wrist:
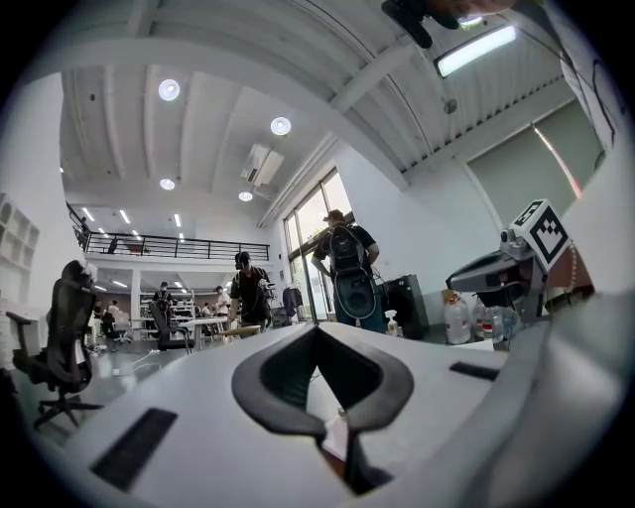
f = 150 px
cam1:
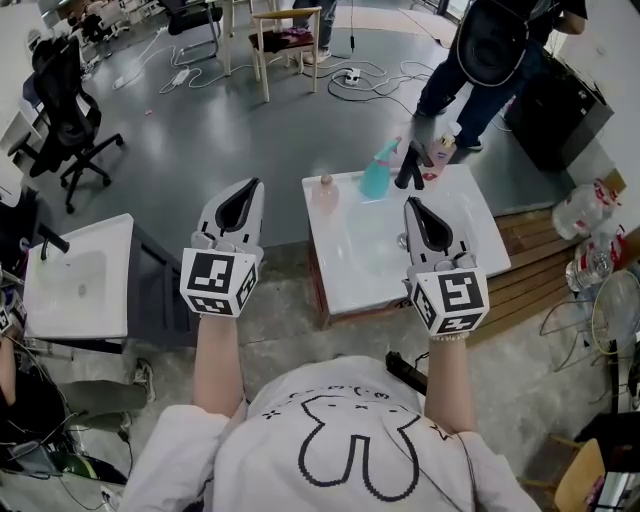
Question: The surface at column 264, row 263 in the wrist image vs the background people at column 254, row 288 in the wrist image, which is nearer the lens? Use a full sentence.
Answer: In the comparison between the surface at column 264, row 263 in the wrist image and the background people at column 254, row 288 in the wrist image, the closer to the camera is the background people at column 254, row 288 in the wrist image.

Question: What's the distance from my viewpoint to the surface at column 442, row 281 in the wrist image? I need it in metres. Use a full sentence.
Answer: The camera sees the surface at column 442, row 281 in the wrist image at a depth of 2.05 m.

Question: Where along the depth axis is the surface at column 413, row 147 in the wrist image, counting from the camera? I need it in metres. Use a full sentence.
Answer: The z-distance from the camera to the surface at column 413, row 147 in the wrist image is 1.89 m.

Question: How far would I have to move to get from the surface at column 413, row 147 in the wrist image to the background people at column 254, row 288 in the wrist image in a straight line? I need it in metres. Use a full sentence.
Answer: Between the surface at column 413, row 147 in the wrist image and the background people at column 254, row 288 in the wrist image, the distance is 3.21 m.

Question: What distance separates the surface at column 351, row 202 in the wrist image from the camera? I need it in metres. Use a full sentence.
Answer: The estimated depth of the surface at column 351, row 202 in the wrist image from the camera is 3.57 m.

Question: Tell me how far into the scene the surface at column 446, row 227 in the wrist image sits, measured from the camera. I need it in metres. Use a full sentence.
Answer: The distance between the camera and the surface at column 446, row 227 in the wrist image comes out to 2.02 m.

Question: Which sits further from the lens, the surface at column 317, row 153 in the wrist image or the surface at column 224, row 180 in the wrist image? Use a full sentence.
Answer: Comparing how far the surface at column 224, row 180 in the wrist image and the surface at column 317, row 153 in the wrist image are from the camera, the farther is the surface at column 224, row 180 in the wrist image.

